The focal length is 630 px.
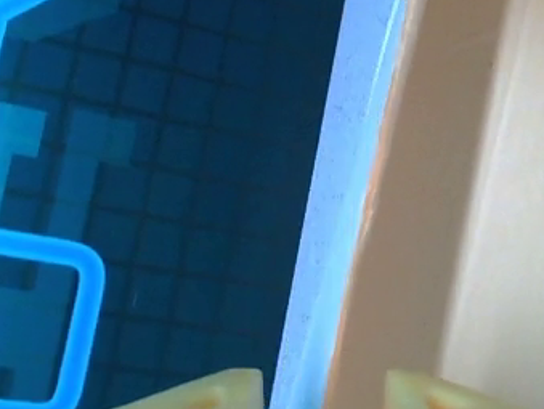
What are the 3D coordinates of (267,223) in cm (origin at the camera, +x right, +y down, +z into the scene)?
(-0.3, 1.5, 49.6)

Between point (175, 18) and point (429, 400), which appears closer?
point (429, 400)

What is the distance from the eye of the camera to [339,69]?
19.25 inches

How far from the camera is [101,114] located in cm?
46.8

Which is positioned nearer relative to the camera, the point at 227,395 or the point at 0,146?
the point at 227,395

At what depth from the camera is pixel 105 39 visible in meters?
0.468

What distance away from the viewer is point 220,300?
1.602 ft

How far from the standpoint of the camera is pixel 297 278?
19.36 inches

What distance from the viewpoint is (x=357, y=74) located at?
0.452m

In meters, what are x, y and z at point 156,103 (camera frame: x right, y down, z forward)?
(-0.087, -0.077, 0.477)

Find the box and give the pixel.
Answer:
(411, 273)

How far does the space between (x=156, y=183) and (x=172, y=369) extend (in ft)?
0.460

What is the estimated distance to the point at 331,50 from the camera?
509mm

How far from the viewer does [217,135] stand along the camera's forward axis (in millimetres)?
487

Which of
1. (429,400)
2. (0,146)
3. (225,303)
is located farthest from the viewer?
(225,303)

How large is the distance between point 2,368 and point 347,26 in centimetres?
35.9

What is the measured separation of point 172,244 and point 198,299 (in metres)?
0.046

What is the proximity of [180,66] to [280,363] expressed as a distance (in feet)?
0.791
